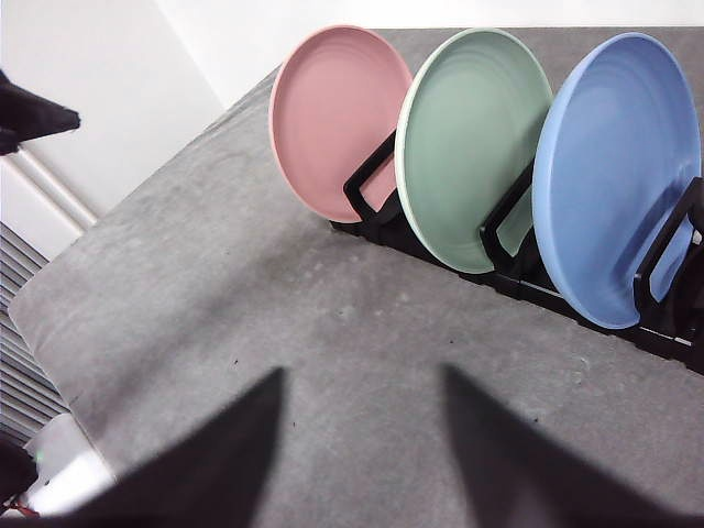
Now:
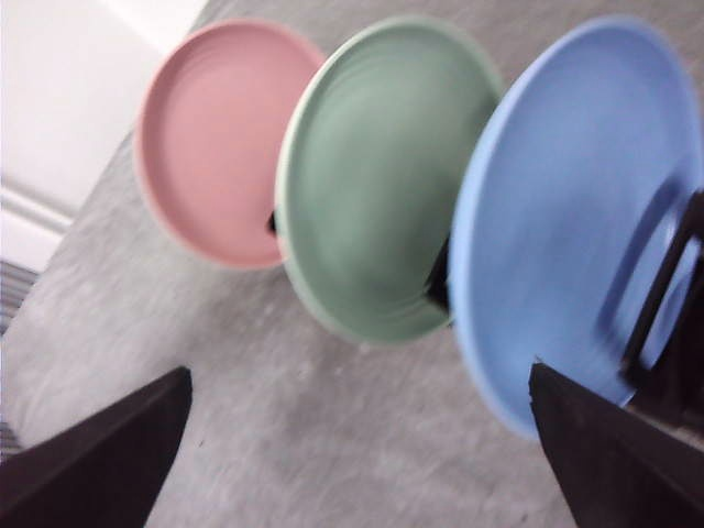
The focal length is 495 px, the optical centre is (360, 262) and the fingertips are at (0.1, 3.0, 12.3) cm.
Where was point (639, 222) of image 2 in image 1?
[650, 208]
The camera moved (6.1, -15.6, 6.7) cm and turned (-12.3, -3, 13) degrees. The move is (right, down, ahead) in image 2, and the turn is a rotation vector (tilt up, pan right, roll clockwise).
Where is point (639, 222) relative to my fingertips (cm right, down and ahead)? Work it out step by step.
Match in image 1: (650, 208)
Lens distortion: small
Without the rotation = (650, 208) rotated by (12.3, 3, -13) degrees = (672, 18)
Parallax in y = 18 - 222 = -204 px
Pixels from centre = 18 - 262 = -244 px
Depth = (focal length * move down - pixels from centre * move ahead) / parallax = (495 * (-15.6) - (-244) * 6.7) / (-204) = (-7722 - (-1634.8)) / (-204) = -6087.2 / (-204) = 29.8 cm
Right of the camera: about 16.6 cm
Down from the camera: about -2.4 cm
Offset = (right, down, depth) - fingertips = (16.6, -2.4, 29.8) - (0.1, 3.0, 12.3) = (16.5, -5.4, 17.5) cm
Would the fingertips close on that exact spot? no
